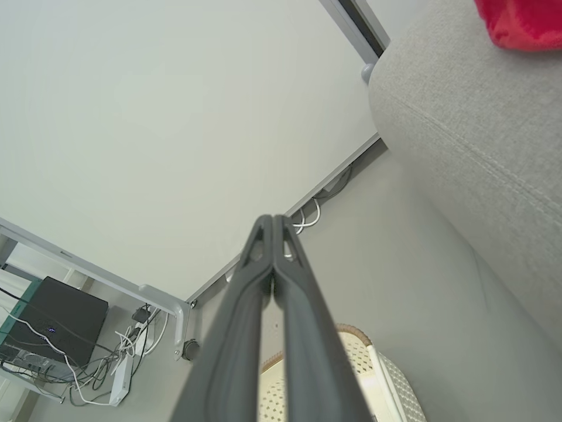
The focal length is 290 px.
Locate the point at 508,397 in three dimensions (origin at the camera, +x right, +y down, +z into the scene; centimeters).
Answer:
(30.9, 25.3, 37.7)

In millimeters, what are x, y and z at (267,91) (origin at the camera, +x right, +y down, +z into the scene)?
(-35, -290, 691)

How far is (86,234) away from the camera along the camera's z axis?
838mm

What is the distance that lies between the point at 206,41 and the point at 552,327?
2.340 ft

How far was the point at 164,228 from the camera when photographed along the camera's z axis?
0.864 m

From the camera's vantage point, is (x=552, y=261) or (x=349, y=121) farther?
(x=349, y=121)

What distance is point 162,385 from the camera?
99.9 cm

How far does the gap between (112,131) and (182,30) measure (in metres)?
0.294

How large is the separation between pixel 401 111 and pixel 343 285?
1.493ft

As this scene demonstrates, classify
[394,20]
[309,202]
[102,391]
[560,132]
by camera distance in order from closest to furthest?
[560,132]
[394,20]
[309,202]
[102,391]

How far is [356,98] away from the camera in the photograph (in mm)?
736

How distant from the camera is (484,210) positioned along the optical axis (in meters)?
0.232

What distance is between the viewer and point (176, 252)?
92.8cm

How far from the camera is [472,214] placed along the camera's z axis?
0.254 metres

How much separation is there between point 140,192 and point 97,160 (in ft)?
0.436

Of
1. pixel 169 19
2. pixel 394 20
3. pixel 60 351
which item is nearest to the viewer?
pixel 169 19

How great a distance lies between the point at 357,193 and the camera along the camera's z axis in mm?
837

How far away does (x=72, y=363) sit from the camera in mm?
1613

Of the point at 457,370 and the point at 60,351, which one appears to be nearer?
the point at 457,370

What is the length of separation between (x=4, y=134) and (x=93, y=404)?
133.8 cm

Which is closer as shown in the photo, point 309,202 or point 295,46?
point 295,46

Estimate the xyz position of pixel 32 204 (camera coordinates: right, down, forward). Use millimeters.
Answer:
(-691, -17, 759)

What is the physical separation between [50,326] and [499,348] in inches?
85.81
